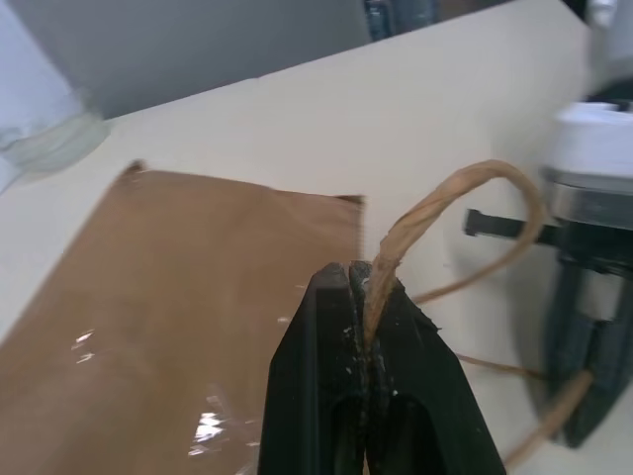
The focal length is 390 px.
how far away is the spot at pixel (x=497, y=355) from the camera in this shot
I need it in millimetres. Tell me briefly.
It's 174 millimetres away.

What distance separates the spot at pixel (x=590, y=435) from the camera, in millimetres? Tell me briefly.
Somewhere near 136 millimetres.

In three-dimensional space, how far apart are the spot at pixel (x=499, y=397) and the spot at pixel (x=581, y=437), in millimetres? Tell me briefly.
~30 millimetres

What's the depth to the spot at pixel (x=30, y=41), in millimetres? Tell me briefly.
614 millimetres from the camera.

